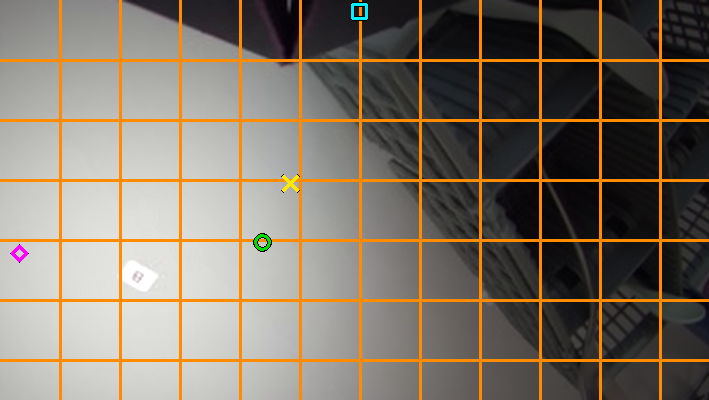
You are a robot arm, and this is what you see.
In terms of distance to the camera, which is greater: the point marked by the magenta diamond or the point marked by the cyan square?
the point marked by the magenta diamond
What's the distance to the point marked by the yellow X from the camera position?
23.5 centimetres
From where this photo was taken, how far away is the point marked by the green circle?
24.5 centimetres
